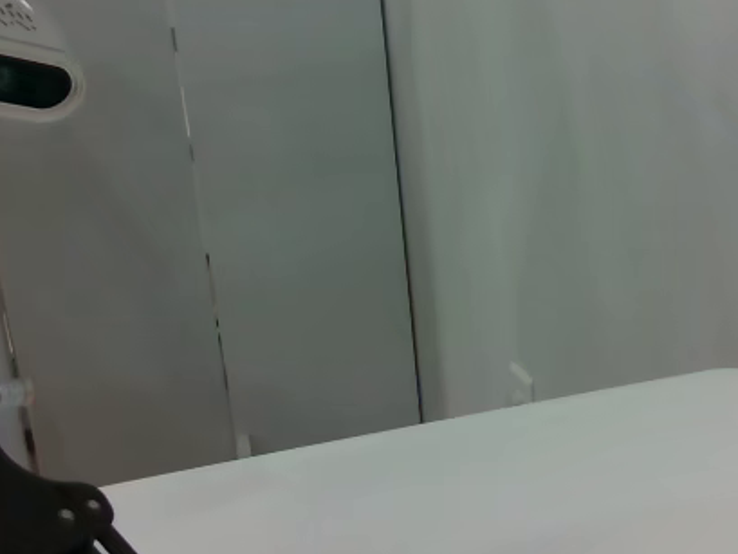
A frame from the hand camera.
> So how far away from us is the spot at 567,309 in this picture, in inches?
55.1 in
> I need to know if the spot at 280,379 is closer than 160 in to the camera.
yes
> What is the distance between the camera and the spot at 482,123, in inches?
61.2 in
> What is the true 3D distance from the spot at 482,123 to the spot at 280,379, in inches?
27.7 in
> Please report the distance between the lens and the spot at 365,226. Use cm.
195.8 cm
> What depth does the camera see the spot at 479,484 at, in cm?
61.5 cm
